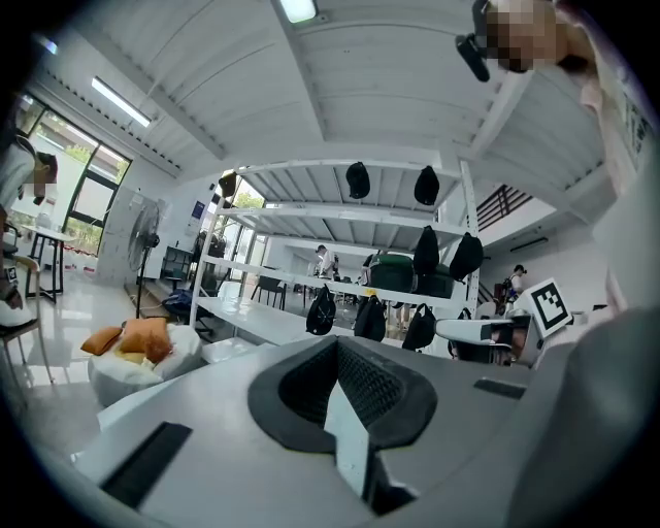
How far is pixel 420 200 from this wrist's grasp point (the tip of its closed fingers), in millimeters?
979

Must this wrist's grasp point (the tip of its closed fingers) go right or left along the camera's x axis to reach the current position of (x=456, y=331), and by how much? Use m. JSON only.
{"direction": "right", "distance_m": 0.155}

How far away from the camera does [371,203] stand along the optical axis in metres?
1.473

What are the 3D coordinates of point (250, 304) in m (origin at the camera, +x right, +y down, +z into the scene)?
(-0.812, 0.424, 1.411)

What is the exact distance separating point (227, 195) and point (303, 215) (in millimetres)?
821

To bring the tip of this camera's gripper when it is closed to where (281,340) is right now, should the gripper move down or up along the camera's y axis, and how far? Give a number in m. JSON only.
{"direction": "down", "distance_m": 0.397}

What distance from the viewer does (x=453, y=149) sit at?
130.1 cm

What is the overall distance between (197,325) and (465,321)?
7.599 feet

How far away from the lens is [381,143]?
1511 mm

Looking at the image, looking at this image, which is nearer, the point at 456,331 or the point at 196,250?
the point at 456,331

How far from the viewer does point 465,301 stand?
0.668 metres

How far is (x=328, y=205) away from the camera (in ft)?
5.380

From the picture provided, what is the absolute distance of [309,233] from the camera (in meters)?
1.456

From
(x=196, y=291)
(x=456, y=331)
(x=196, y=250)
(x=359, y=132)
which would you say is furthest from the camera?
(x=196, y=250)

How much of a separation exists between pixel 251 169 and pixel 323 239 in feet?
3.104

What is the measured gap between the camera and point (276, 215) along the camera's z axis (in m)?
1.006

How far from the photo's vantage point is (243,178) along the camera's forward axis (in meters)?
1.338

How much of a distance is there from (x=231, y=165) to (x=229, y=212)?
1.980 meters

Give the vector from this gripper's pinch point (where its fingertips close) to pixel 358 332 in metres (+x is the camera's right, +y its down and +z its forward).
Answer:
(0.117, 0.282, 0.585)

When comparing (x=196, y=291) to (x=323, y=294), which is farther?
(x=196, y=291)

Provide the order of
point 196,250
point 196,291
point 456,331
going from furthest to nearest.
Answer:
1. point 196,250
2. point 196,291
3. point 456,331

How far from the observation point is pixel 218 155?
200.3cm

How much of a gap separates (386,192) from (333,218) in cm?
66.2

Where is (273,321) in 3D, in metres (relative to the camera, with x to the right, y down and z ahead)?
(-0.445, 0.454, 1.107)

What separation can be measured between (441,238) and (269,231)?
159.8 cm

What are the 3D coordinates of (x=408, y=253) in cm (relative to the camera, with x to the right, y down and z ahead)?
(72.1, -8.4, 137.2)
